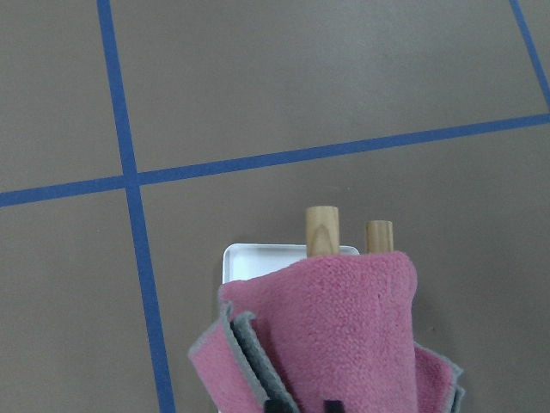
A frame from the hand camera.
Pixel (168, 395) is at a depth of 10.7 inches.
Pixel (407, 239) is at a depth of 13.1 inches.
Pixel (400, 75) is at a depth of 14.5 inches.
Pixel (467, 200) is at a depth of 13.8 inches.
